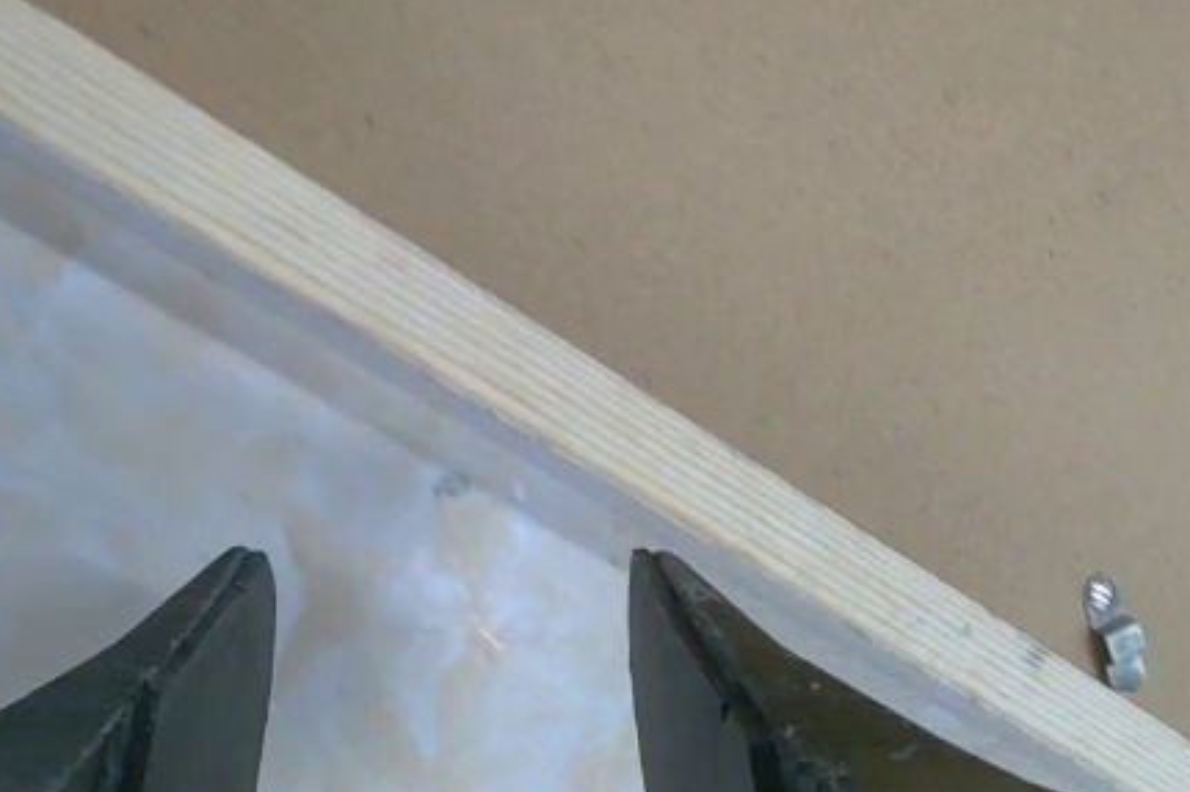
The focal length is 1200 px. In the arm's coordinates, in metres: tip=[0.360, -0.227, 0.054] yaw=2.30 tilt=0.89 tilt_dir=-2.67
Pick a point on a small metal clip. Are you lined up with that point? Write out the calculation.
Small metal clip: at (1116, 630)
Going straight down, the gripper lands at: (380, 551)
Gap right in the image ≈ 0.138 m
Gap up in the image ≈ -0.018 m
Image right, in the arm's axes = (cos(yaw), sin(yaw)) = (cos(2.30), sin(2.30)) = (-0.666, 0.746)
Image up, in the arm's axes = (-sin(yaw), cos(yaw)) = (-0.746, -0.666)
Move = gap right × image right + gap up × image up = 0.138 × (-0.666, 0.746) + (-0.018) × (-0.746, -0.666) = (-0.078, 0.115) m
Goal = tip + move = (0.360, -0.227) + (-0.078, 0.115) = (0.282, -0.112) m
Distance to move = √((-0.078)² + 0.115²) = 0.139 m
Lined up (within 0.02 m)? 0.139 ≥ 0.02, so no
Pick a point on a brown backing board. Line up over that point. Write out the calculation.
Brown backing board: at (995, 111)
Going straight down, the gripper lands at: (380, 551)
Gap right in the image ≈ 0.111 m
Gap up in the image ≈ 0.074 m
Image right, in the arm's axes = (cos(yaw), sin(yaw)) = (cos(2.30), sin(2.30)) = (-0.666, 0.746)
Image up, in the arm's axes = (-sin(yaw), cos(yaw)) = (-0.746, -0.666)
Move = gap right × image right + gap up × image up = 0.111 × (-0.666, 0.746) + 0.074 × (-0.746, -0.666) = (-0.129, 0.034) m
Goal = tip + move = (0.360, -0.227) + (-0.129, 0.034) = (0.231, -0.193) m
Distance to move = √((-0.129)² + 0.034²) = 0.133 m
Lined up before the move (within 0.02 m)? 0.133 ≥ 0.02, so no
